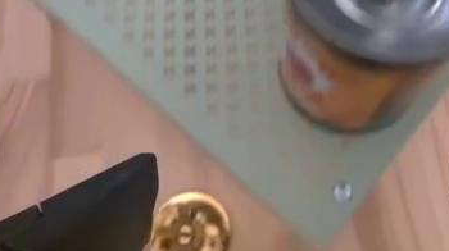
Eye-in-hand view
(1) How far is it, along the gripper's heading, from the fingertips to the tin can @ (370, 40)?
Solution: 0.040 m
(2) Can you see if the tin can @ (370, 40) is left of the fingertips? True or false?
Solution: false
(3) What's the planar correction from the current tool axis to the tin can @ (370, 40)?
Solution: right by 0.023 m, up by 0.026 m
